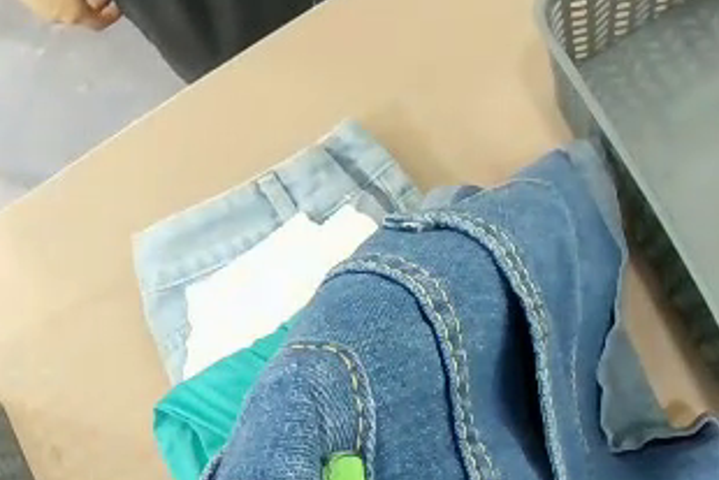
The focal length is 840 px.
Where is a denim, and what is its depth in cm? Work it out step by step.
Pixel: (346, 170)
Endpoints: (147, 315), (379, 145)
Size in the image = sqrt((379 - 147)^2 + (315 - 145)^2) = 288 px
Real size: about 18.7 cm
Distance = focal length * real size / size in the image = 840 * 18.7 / 288 = 54.5 cm
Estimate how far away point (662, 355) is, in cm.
48.4
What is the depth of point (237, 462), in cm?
14.2
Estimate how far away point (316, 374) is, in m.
0.159
